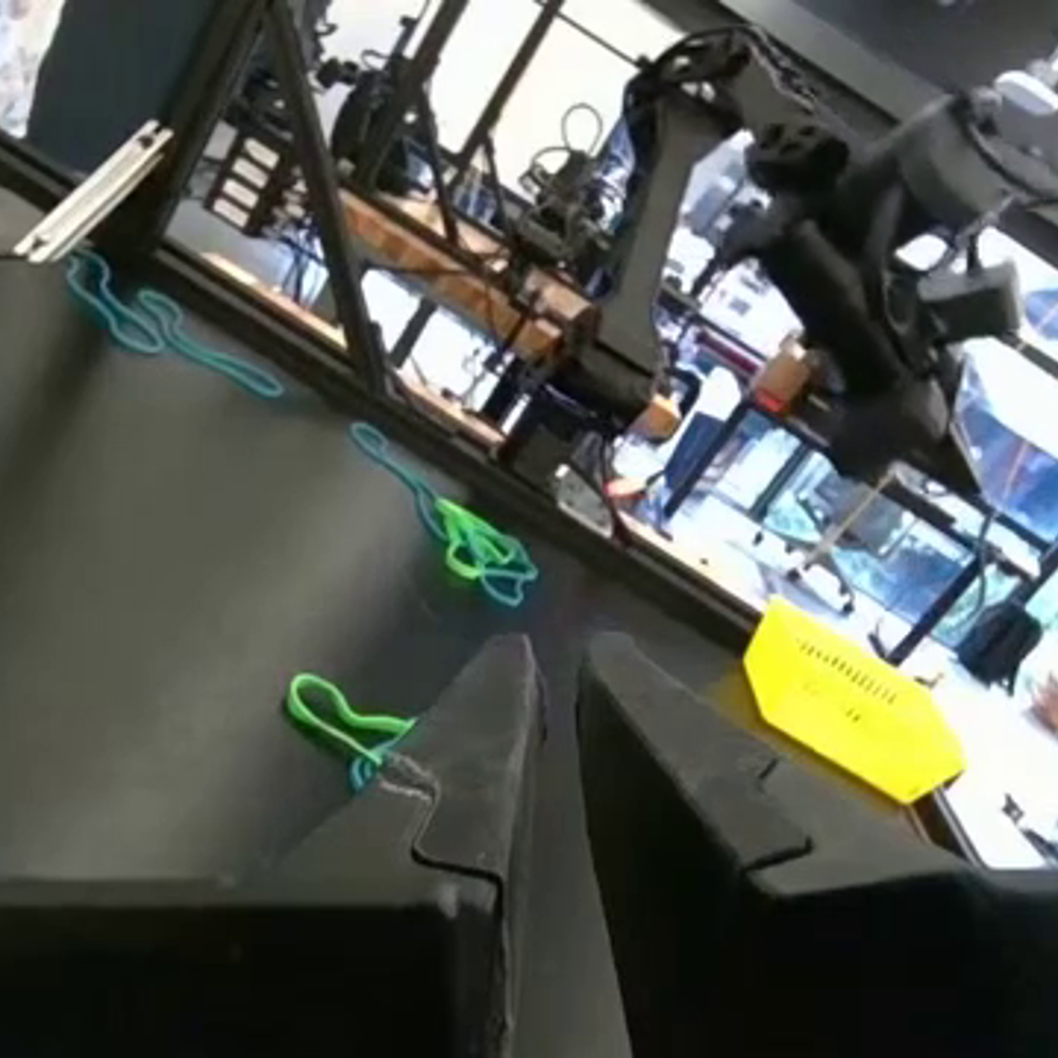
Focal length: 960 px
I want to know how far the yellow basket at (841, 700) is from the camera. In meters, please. The depth is 0.651 m.
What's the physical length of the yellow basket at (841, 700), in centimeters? Somewhere around 16.2 cm.
